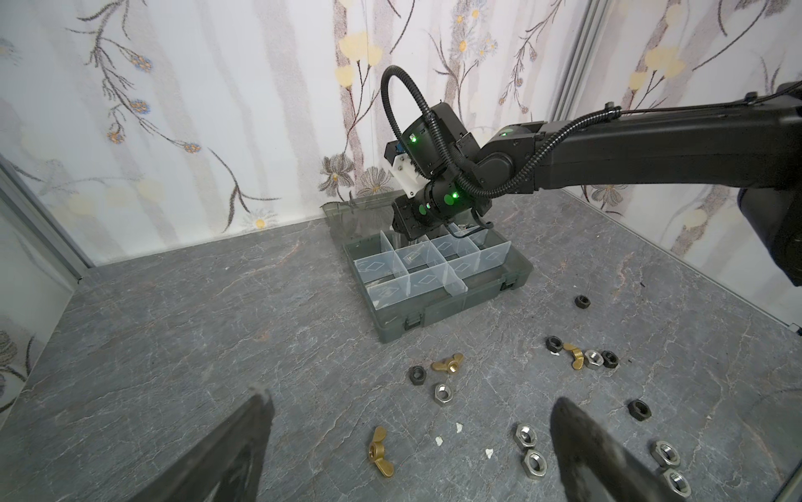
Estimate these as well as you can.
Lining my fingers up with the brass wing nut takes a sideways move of 1.2 inches left.
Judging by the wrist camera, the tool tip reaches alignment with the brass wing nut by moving down.
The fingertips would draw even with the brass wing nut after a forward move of 4.9 inches.
